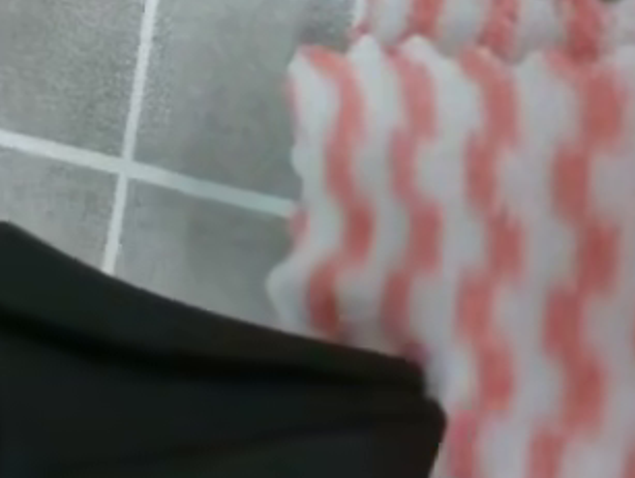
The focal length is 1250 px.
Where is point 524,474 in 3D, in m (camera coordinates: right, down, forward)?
(0.031, 0.035, 0.189)

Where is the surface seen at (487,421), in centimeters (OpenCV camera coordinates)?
(2.6, 2.8, 19.2)

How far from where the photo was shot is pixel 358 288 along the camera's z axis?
207 mm

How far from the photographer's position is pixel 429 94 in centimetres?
20.2

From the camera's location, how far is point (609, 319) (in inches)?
7.16

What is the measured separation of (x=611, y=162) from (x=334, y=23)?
57mm

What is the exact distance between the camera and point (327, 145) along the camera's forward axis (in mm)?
214

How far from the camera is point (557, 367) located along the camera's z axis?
7.32 inches

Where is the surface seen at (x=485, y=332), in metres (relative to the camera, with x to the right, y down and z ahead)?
(0.026, 0.014, 0.193)

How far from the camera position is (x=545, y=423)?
0.613 ft

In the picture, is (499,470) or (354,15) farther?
(354,15)

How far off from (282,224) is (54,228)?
0.06m

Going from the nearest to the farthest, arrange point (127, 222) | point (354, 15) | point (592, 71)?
point (592, 71)
point (354, 15)
point (127, 222)

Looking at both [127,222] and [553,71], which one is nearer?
[553,71]

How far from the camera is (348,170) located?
21.1 cm

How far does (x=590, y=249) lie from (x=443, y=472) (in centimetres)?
4.2

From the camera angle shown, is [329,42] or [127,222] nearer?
[329,42]

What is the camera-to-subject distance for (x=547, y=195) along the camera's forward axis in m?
0.19

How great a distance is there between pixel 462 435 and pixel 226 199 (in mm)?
63

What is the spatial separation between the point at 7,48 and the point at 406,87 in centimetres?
9.9

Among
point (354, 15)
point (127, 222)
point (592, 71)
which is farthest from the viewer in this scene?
point (127, 222)

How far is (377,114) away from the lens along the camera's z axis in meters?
0.21
